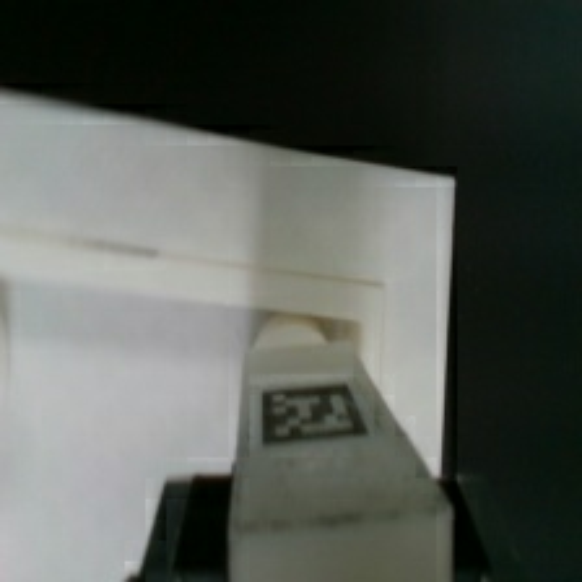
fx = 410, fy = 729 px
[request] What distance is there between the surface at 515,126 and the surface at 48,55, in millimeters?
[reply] approx. 166 millimeters
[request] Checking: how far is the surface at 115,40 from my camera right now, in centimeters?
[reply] approx. 14.0 centimeters
